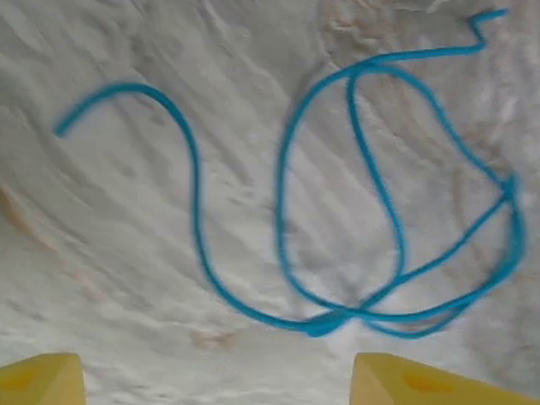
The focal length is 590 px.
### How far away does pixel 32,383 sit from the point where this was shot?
3.1 inches or so.

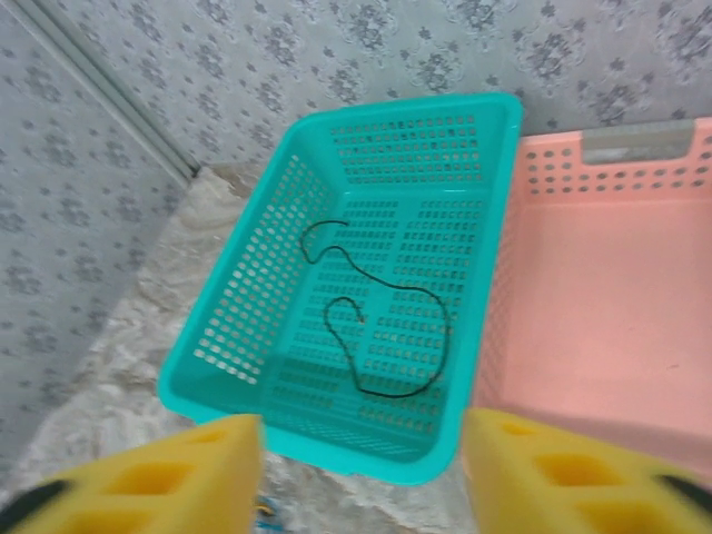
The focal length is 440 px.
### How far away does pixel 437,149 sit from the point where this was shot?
18.5 inches or so.

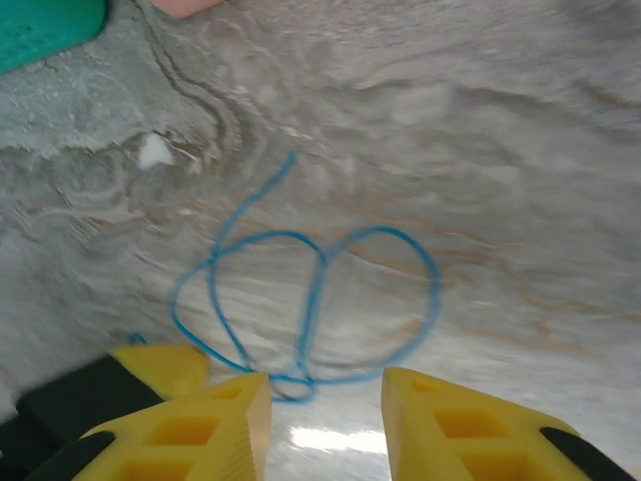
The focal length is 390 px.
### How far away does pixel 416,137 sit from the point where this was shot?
6.1 inches or so.

